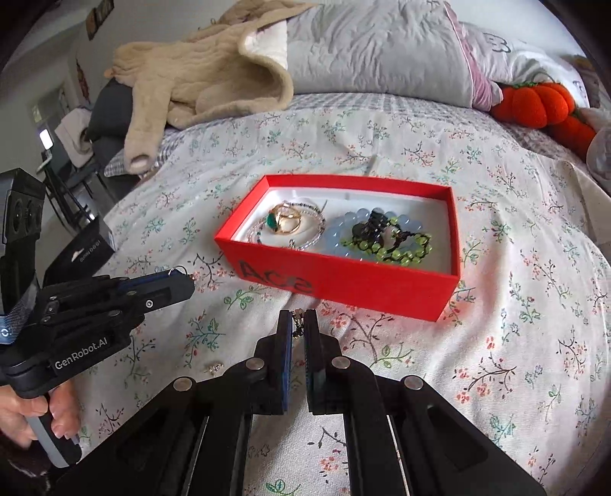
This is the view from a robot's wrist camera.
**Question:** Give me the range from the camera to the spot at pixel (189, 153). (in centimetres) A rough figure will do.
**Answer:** Its depth is about 55 centimetres.

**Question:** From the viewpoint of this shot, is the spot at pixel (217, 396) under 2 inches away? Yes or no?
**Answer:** No

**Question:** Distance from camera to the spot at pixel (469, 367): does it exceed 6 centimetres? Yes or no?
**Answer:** Yes

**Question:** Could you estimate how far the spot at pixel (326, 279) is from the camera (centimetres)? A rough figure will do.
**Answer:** 16 centimetres from the camera.

